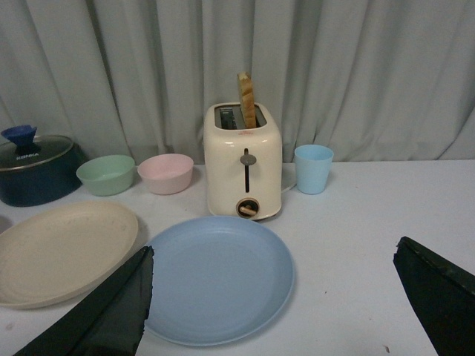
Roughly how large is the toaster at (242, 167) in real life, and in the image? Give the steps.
Real size ≈ 18.9 cm
Edge pixels: (242, 115), (242, 216)
Size in the image = 216 − 115 = 101 px
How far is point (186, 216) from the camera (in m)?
0.553
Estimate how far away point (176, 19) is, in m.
0.537
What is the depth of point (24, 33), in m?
0.560
